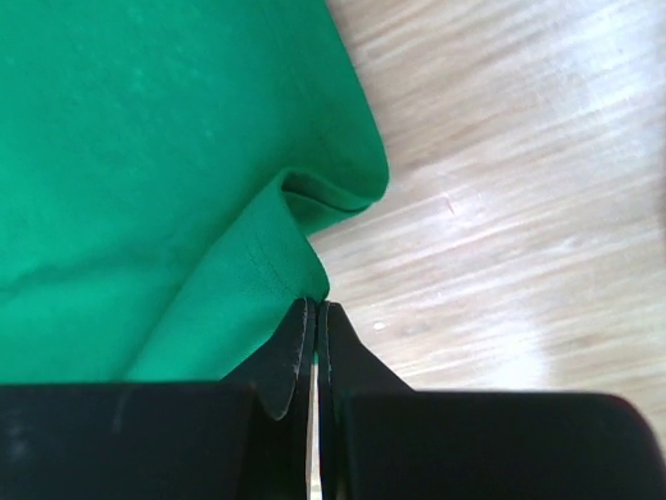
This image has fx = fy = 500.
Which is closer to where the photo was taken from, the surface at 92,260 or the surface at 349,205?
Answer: surface at 349,205
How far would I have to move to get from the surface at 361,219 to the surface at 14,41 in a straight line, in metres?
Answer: 0.140
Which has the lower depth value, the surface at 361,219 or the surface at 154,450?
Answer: surface at 154,450
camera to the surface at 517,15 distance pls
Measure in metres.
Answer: 0.147
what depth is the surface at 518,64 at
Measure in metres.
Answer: 0.154
